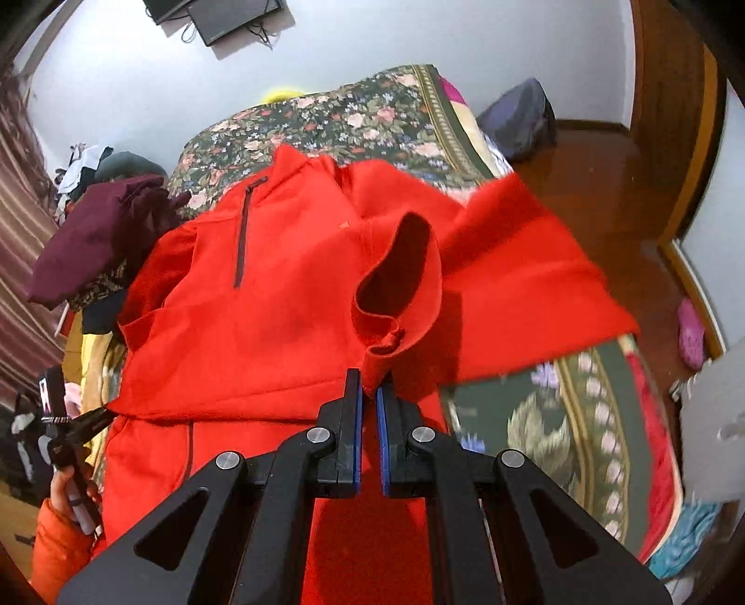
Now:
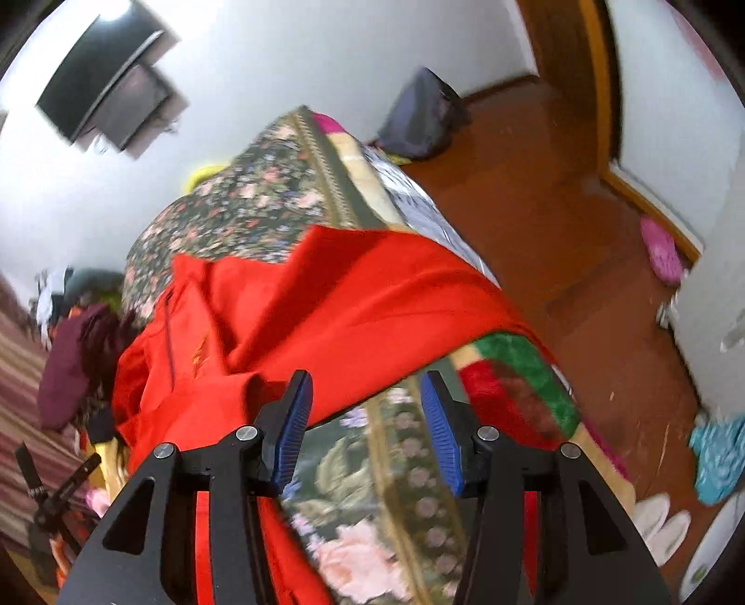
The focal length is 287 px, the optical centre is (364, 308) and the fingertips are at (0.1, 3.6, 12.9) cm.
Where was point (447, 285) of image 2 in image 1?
[595, 280]
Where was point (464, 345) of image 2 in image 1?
[622, 336]
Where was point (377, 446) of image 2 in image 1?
[572, 406]
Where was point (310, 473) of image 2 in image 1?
[498, 429]
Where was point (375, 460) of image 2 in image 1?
[573, 420]
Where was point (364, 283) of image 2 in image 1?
[532, 249]
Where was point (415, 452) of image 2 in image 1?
[606, 418]
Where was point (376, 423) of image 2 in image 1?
[568, 383]
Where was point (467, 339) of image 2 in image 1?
[624, 332]
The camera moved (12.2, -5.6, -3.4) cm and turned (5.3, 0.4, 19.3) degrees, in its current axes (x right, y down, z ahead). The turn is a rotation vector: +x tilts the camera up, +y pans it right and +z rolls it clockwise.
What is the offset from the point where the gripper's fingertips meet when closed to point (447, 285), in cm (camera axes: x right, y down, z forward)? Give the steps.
Match in image 1: (595, 280)
Lens distortion: too large to triangulate
Depth ≈ 23.6 cm
Right of the camera ≈ 7.1 cm
Down from the camera ≈ -2.0 cm
Offset = (right, down, depth) − fingertips = (7.1, -2.0, 23.6) − (0.1, 3.6, 12.9) = (7.0, -5.6, 10.7) cm
Between the fingers? no
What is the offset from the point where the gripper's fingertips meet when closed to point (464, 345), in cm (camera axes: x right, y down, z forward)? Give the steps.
Match in image 1: (622, 336)
Lens distortion: too large to triangulate
Depth ≈ 18.4 cm
Right of the camera ≈ 6.8 cm
Down from the camera ≈ 2.4 cm
Offset = (right, down, depth) − fingertips = (6.8, 2.4, 18.4) − (0.1, 3.6, 12.9) = (6.7, -1.2, 5.5) cm
Between the fingers? no
